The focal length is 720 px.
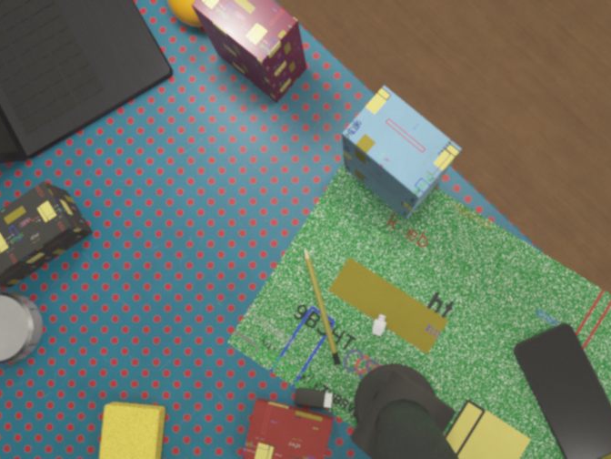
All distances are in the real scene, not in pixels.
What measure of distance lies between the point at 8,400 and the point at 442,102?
49.56 inches

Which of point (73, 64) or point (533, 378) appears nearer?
point (533, 378)

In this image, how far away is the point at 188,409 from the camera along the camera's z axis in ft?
2.83

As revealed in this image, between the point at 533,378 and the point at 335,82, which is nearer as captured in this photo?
the point at 533,378

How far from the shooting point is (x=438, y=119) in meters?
1.78

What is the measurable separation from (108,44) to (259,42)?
0.845ft

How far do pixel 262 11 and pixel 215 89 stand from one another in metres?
0.17

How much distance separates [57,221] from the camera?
822 millimetres

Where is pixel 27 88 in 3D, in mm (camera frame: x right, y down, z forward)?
(-348, -176, 904)

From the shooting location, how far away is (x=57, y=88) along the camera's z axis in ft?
2.96

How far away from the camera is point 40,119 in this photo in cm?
89.8

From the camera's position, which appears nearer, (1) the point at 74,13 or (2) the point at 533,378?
(2) the point at 533,378

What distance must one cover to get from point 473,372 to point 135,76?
544mm

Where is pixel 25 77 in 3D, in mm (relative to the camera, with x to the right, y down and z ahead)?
(-352, -190, 906)

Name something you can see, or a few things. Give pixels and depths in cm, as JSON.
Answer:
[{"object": "can", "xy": [3, 328], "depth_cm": 85.1}, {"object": "phone", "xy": [570, 394], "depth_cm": 82.7}, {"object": "box", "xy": [396, 152], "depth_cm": 69.7}]

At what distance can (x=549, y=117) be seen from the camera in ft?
5.79

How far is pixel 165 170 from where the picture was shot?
895mm

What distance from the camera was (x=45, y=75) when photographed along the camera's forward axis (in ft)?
2.97
